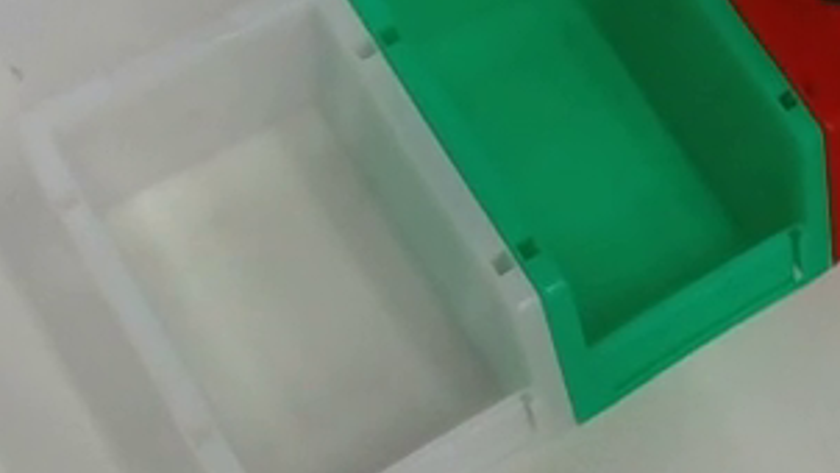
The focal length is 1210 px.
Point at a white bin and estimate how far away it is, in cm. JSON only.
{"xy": [318, 290], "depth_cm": 46.7}
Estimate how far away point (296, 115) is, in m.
0.480
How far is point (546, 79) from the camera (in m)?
0.500
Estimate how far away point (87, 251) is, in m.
0.383
